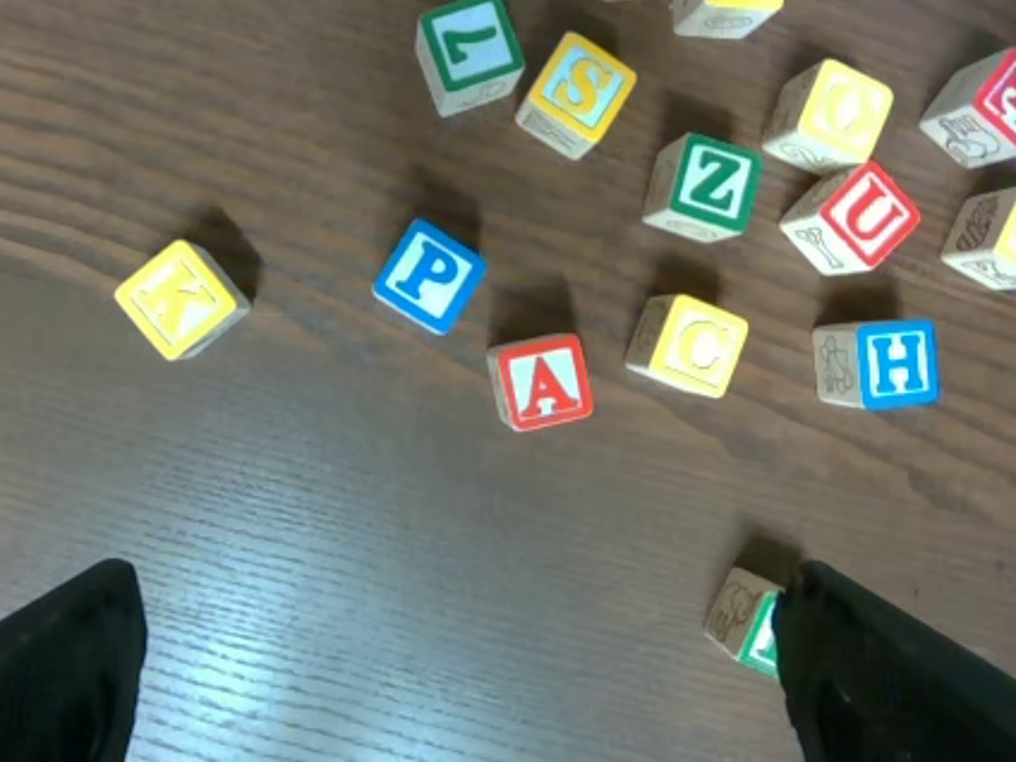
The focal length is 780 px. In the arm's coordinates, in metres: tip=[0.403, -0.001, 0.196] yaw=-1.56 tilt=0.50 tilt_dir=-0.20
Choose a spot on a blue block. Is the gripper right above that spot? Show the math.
Blue block: pixel (897, 343)
Spot straight below the gripper: (391, 435)
Error right in the image ≈ 0.183 m
Error up in the image ≈ 0.035 m
Image right, in the arm's axes = (cos(yaw), sin(yaw)) = (cos(-1.56), sin(-1.56)) = (0.011, -1.000)
Image up, in the arm's axes = (-sin(yaw), cos(yaw)) = (1.000, 0.011)
Move = error right * image right + error up * image up = 0.183 * (0.011, -1.000) + 0.035 * (1.000, 0.011) = (0.037, -0.183) m
Goal = tip + move = (0.403, -0.001) + (0.037, -0.183) = (0.440, -0.184) m
Length of the move = sqrt(0.037^2 + (-0.183)^2) = 0.187 m
Lined up (within 0.02 m)? 0.187 >= 0.02, so no
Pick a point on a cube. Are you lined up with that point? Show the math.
Cube: pixel (583, 87)
Spot straight below the gripper: (391, 435)
Error right in the image ≈ 0.064 m
Error up in the image ≈ 0.124 m
Image right, in the arm's axes = (cos(yaw), sin(yaw)) = (cos(-1.56), sin(-1.56)) = (0.011, -1.000)
Image up, in the arm's axes = (-sin(yaw), cos(yaw)) = (1.000, 0.011)
Move = error right * image right + error up * image up = 0.064 * (0.011, -1.000) + 0.124 * (1.000, 0.011) = (0.125, -0.063) m
Goal = tip + move = (0.403, -0.001) + (0.125, -0.063) = (0.528, -0.064) m
Length of the move = sqrt(0.125^2 + (-0.063)^2) = 0.140 m
Lined up (within 0.02 m)? 0.140 >= 0.02, so no
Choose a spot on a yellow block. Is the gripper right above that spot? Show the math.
Yellow block: pixel (700, 343)
Spot straight below the gripper: (391, 435)
Error right in the image ≈ 0.108 m
Error up in the image ≈ 0.035 m
Image right, in the arm's axes = (cos(yaw), sin(yaw)) = (cos(-1.56), sin(-1.56)) = (0.011, -1.000)
Image up, in the arm's axes = (-sin(yaw), cos(yaw)) = (1.000, 0.011)
Move = error right * image right + error up * image up = 0.108 * (0.011, -1.000) + 0.035 * (1.000, 0.011) = (0.036, -0.108) m
Goal = tip + move = (0.403, -0.001) + (0.036, -0.108) = (0.439, -0.109) m
Length of the move = sqrt(0.036^2 + (-0.108)^2) = 0.114 m
Lined up (within 0.02 m)? 0.114 >= 0.02, so no
